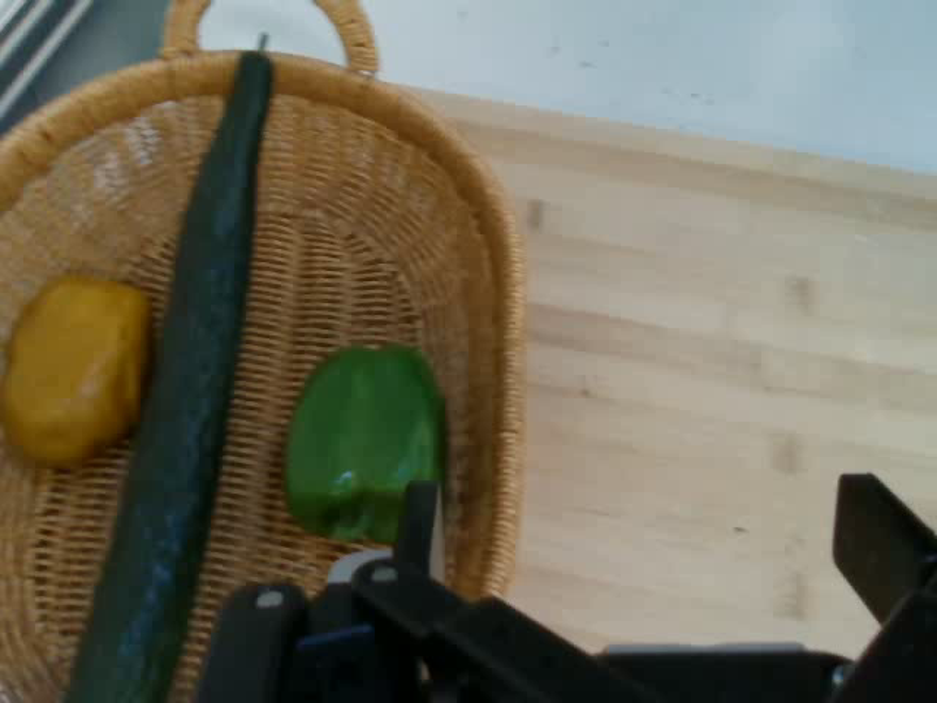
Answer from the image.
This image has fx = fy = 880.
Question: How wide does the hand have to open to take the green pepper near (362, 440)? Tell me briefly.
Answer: It measures about 6.7 cm.

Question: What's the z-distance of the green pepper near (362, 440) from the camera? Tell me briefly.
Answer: Maybe 35.9 cm.

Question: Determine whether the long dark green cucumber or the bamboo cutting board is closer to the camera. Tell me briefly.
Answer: The nearer one is the long dark green cucumber.

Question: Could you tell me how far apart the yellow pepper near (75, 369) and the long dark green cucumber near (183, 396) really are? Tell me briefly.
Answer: Approximately 4.6 cm.

